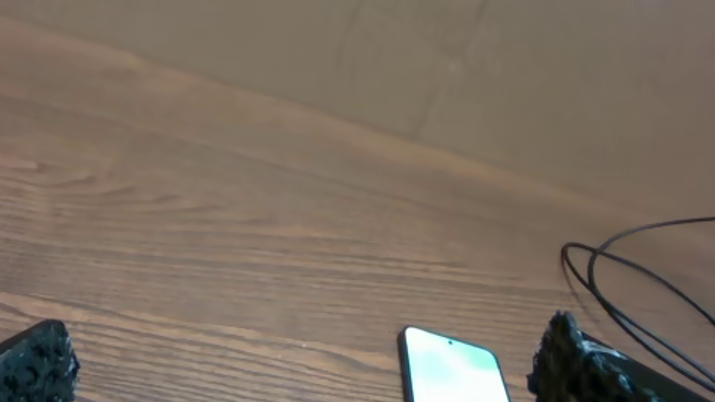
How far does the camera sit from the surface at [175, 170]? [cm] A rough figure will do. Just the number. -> 40
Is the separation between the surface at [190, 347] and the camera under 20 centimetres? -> Nope
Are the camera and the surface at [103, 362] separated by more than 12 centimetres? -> Yep
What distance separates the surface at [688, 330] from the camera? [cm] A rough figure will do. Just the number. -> 56
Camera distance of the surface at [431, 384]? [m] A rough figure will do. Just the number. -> 0.33
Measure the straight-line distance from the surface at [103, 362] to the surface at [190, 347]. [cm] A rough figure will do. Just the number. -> 5
